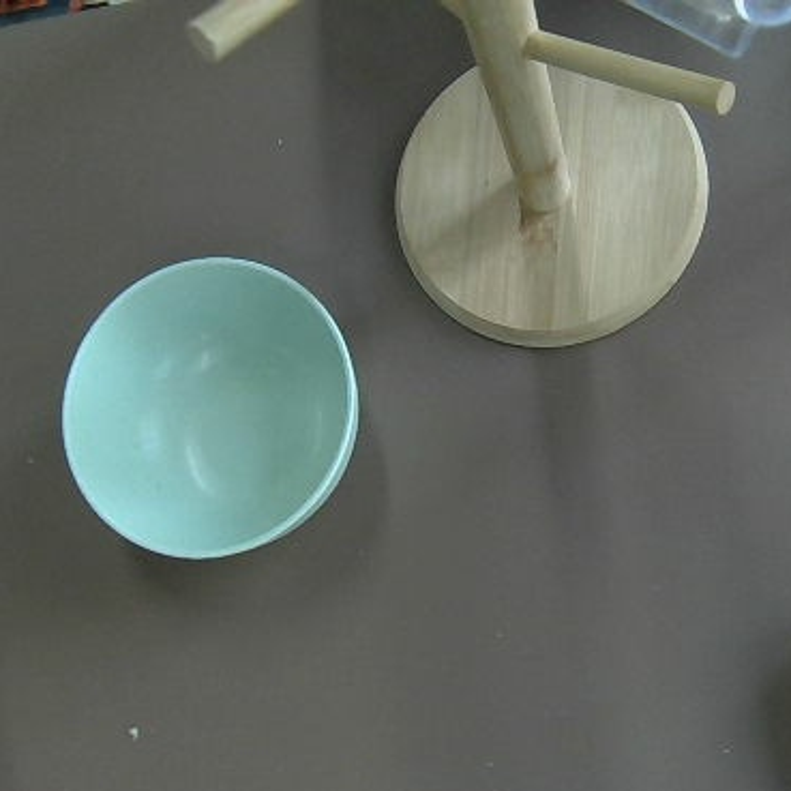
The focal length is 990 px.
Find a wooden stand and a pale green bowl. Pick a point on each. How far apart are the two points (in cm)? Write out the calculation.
Wooden stand: at (556, 183), depth ≈ 44.7 cm
Pale green bowl: at (213, 384), depth ≈ 47.9 cm
Offset across the image ≈ 18.6 cm
Depth offset = 47.9 − 44.7 = 3.2 cm
Straight-line distance = √(offset across the image² + depth offset²) = √(18.6² + 3.2²) = 18.9 cm
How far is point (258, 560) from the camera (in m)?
0.48
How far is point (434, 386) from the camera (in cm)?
47.9
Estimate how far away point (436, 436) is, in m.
0.47
